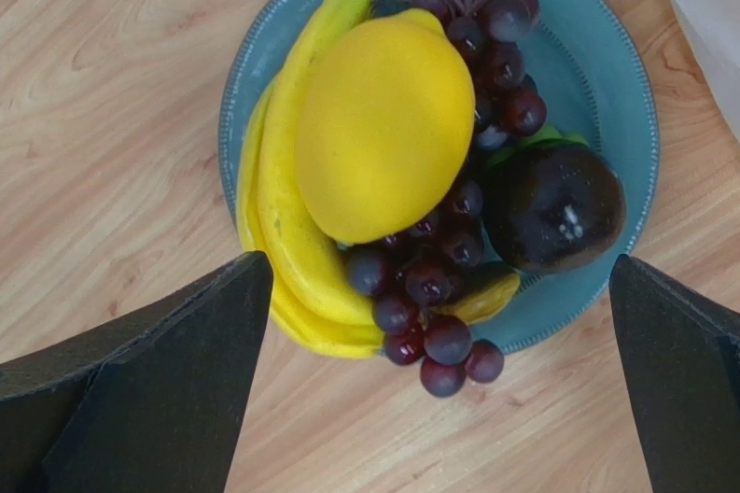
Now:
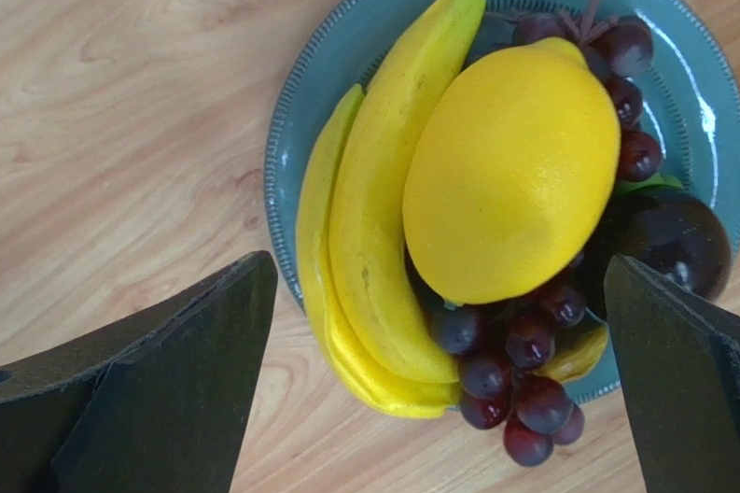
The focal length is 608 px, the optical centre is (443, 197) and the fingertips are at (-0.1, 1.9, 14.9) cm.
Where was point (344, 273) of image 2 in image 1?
[264, 226]
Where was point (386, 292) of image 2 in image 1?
[298, 239]
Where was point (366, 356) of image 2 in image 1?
[294, 300]
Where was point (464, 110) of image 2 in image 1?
[330, 74]
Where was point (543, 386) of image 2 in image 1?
[447, 323]
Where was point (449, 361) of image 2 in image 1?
[366, 303]
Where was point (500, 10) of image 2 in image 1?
out of view
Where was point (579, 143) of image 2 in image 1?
[427, 95]
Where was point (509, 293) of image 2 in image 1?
[387, 230]
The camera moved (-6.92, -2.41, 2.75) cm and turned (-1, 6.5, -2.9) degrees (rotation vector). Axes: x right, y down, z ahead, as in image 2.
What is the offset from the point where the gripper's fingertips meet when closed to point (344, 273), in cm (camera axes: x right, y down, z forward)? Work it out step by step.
In image 1: (264, 226)
Lens distortion: small
Without the rotation = (264, 226) rotated by (1, -6.5, 2.9) degrees = (185, 205)
Parallax in x = 185 − 344 = -159 px
Pixels from centre = 185 − 443 = -258 px
Depth = (focal length × move right − pixels from centre × move ahead) / parallax = (608 × (-6.92) − (-258) × 2.75) / (-159) = (-4207.36 − (-709.5)) / (-159) = -3497.86 / (-159) = 22.0 cm
Right of the camera = (x − centre x) × depth / focal length = (344 − 443) × 22.0 / 608 = -3.6 cm
Down from the camera = (y − centre y) × depth / focal length = (273 − 197) × 22.0 / 608 = 2.8 cm
Offset = (right, down, depth) − fingertips = (-3.6, 2.8, 22.0) − (-0.1, 1.9, 14.9) = (-3.5, 0.9, 7.1) cm
Between the fingers? no
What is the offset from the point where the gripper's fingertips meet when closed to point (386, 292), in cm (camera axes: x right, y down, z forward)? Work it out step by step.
In image 1: (298, 239)
Lens distortion: small
Without the rotation = (298, 239) rotated by (1, -6.5, 2.9) degrees = (221, 220)
Parallax in x = 221 − 386 = -165 px
Pixels from centre = 221 − 443 = -222 px
Depth = (focal length × move right − pixels from centre × move ahead) / parallax = (608 × (-6.92) − (-222) × 2.75) / (-165) = (-4207.36 − (-610.5)) / (-165) = -3596.86 / (-165) = 21.8 cm
Right of the camera = (x − centre x) × depth / focal length = (386 − 443) × 21.8 / 608 = -2.0 cm
Down from the camera = (y − centre y) × depth / focal length = (292 − 197) × 21.8 / 608 = 3.4 cm
Offset = (right, down, depth) − fingertips = (-2.0, 3.4, 21.8) − (-0.1, 1.9, 14.9) = (-1.9, 1.5, 6.9) cm
Between the fingers? no
